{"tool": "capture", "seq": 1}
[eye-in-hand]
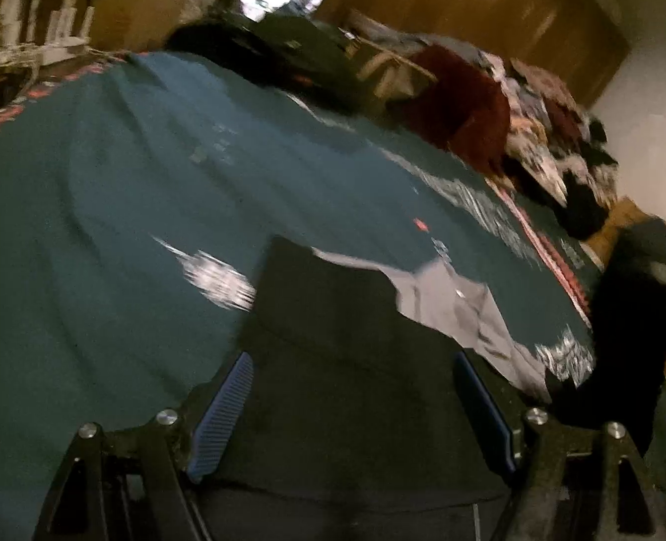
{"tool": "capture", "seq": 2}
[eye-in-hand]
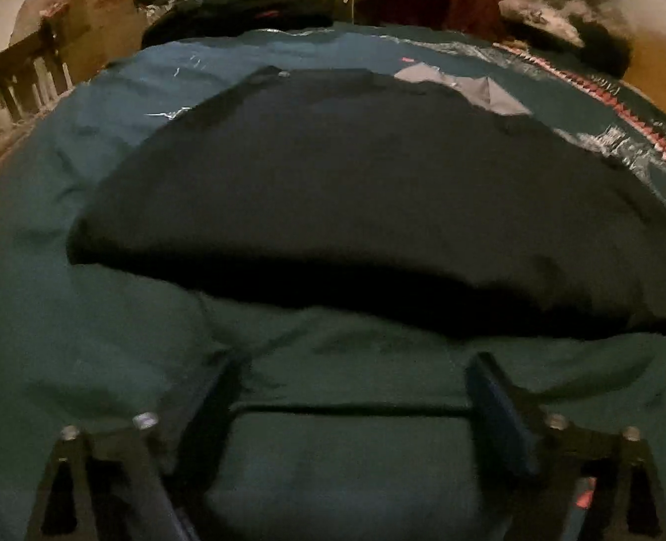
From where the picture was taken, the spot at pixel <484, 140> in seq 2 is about 19 cm away.
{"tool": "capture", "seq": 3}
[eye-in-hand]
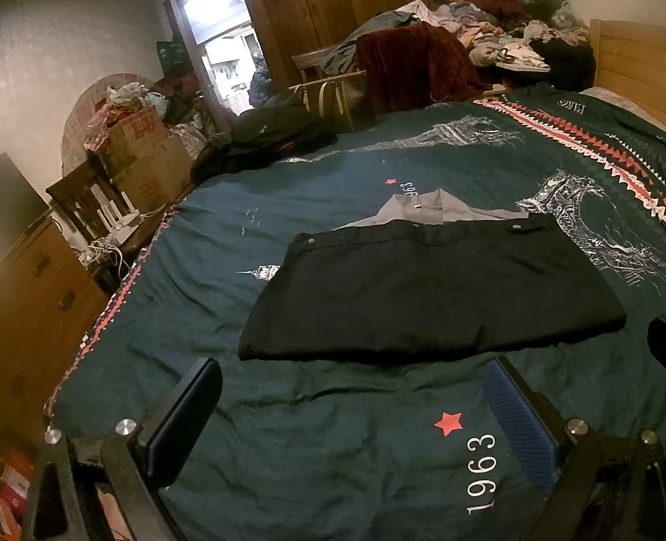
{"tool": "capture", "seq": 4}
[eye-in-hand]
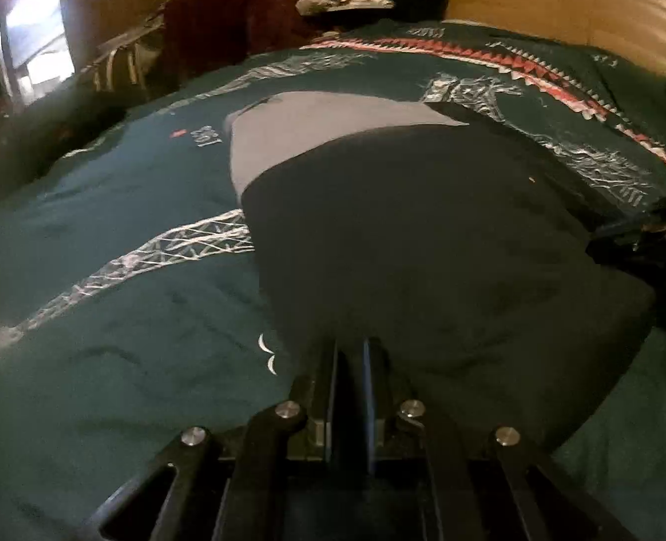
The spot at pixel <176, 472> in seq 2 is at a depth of 5 cm.
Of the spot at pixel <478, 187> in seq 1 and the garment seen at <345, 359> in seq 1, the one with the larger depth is the spot at pixel <478, 187> in seq 1.
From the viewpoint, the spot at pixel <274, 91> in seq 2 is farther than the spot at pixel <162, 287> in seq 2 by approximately 10 cm.
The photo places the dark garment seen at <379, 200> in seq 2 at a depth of 14 cm.
